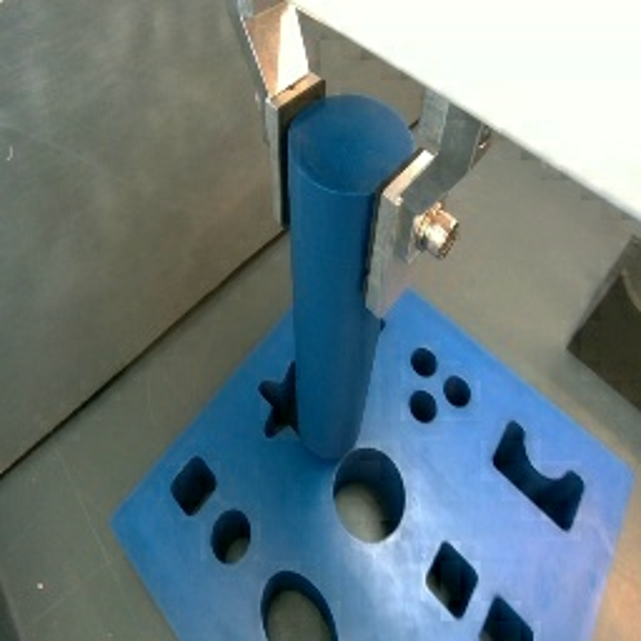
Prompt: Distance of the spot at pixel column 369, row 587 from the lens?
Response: 0.212 meters

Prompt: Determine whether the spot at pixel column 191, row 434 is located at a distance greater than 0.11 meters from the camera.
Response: Yes

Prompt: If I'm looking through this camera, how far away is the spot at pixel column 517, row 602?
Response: 0.210 meters

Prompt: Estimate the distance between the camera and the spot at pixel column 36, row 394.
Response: 0.288 meters

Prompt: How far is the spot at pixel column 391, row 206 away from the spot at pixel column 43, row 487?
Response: 0.300 meters

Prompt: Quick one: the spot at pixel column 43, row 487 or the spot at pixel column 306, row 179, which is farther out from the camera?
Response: The spot at pixel column 43, row 487

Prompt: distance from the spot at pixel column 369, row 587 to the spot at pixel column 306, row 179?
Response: 0.172 meters

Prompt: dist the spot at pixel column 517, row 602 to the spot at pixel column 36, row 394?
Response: 0.333 meters

